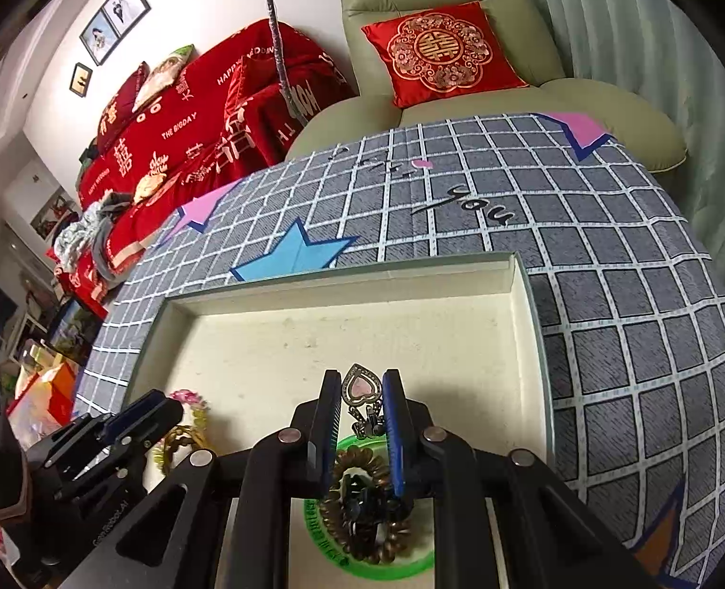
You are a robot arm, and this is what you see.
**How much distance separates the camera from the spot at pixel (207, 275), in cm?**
About 29.1 centimeters

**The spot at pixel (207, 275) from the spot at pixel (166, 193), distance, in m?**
About 1.055 meters

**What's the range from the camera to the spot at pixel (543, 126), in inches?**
About 10.6 inches

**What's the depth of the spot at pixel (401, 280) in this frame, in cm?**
About 16.8 centimeters

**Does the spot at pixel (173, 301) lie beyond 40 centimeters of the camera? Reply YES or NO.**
NO

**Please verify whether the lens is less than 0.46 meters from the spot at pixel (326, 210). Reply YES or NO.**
YES

